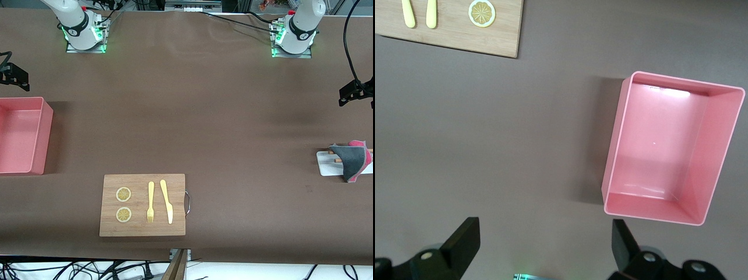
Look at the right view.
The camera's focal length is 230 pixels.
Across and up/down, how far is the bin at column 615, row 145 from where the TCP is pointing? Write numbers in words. thirteen centimetres right, one centimetre up
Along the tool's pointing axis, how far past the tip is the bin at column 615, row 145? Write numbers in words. thirty-four centimetres
